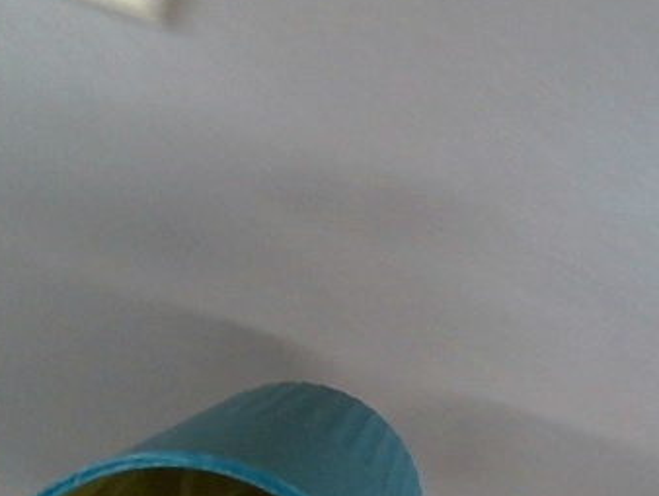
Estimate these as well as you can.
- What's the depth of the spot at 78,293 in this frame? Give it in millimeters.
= 313
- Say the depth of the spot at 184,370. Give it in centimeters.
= 30.8
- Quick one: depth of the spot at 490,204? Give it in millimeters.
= 280
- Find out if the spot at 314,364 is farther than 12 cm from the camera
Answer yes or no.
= yes
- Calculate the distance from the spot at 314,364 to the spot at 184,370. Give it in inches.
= 2.1
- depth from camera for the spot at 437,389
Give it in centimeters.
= 28.9
